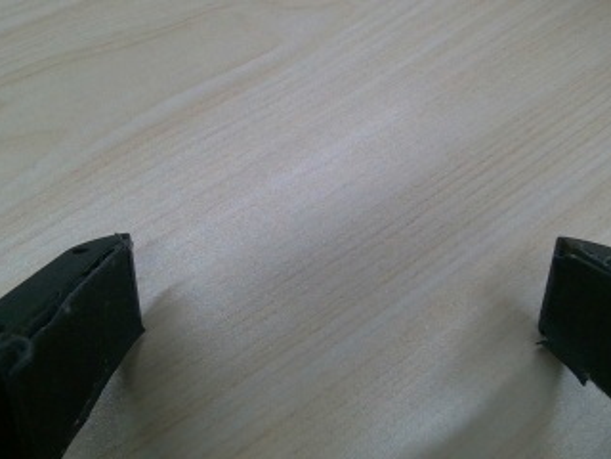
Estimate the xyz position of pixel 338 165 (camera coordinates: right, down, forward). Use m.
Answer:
(0.012, -0.023, 0.150)

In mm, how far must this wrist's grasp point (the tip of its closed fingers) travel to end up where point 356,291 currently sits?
23

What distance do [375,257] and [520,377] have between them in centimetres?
5.5

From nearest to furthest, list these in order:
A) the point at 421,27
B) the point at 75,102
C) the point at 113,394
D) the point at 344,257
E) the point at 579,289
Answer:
the point at 579,289 < the point at 113,394 < the point at 344,257 < the point at 75,102 < the point at 421,27

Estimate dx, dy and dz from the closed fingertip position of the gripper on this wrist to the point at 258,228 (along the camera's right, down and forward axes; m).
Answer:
(-0.025, -0.007, 0.026)

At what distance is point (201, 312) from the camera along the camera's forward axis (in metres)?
0.126

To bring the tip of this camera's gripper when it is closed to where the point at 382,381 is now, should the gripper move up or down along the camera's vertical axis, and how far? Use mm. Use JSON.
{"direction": "down", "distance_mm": 38}

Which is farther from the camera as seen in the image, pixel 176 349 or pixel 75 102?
pixel 75 102

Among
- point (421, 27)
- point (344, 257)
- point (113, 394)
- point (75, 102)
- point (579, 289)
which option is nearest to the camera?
point (579, 289)

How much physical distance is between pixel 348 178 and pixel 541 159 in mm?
73

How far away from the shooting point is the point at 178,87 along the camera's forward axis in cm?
16.3

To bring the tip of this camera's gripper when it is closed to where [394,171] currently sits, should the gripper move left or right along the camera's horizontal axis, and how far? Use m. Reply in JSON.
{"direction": "right", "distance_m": 0.023}

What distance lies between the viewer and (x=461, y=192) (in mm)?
147

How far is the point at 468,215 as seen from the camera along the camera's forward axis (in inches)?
5.63

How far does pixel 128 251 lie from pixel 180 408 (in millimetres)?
52

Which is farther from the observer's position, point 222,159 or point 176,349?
point 222,159

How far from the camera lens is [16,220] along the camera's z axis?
137mm

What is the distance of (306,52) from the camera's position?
0.172m

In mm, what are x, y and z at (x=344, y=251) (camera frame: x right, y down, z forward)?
(13, 7, 136)

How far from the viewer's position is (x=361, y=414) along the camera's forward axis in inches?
4.59

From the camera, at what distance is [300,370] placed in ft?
0.396

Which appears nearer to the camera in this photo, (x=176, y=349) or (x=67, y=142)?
(x=176, y=349)

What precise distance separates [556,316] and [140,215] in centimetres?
12.4

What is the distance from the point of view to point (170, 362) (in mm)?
120

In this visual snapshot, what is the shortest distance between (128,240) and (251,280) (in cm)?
4.7

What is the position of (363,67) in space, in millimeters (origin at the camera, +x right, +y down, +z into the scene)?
(24, -66, 170)

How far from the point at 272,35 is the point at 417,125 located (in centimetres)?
7.4
